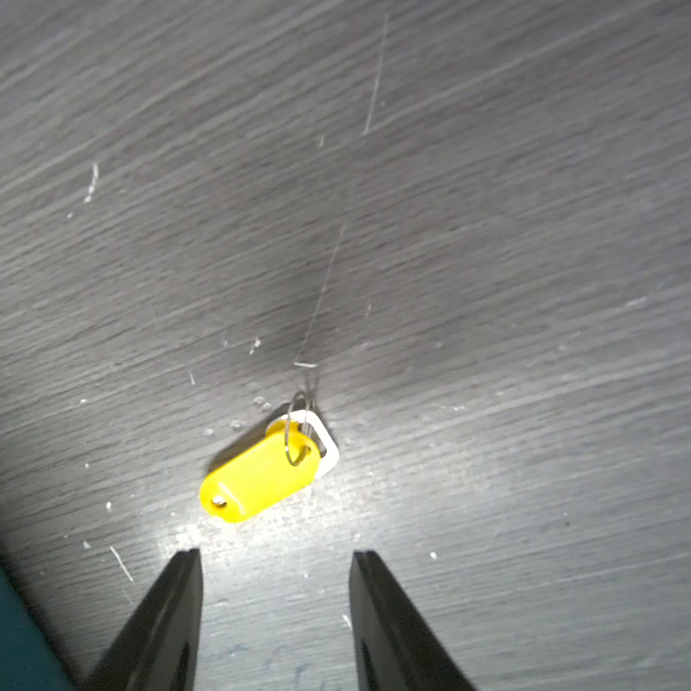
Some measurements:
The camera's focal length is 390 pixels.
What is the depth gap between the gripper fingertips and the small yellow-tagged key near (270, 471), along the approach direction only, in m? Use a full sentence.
The small yellow-tagged key near (270, 471) lies ahead of the gripper tips, along the gripper axis, by 0.038 m.
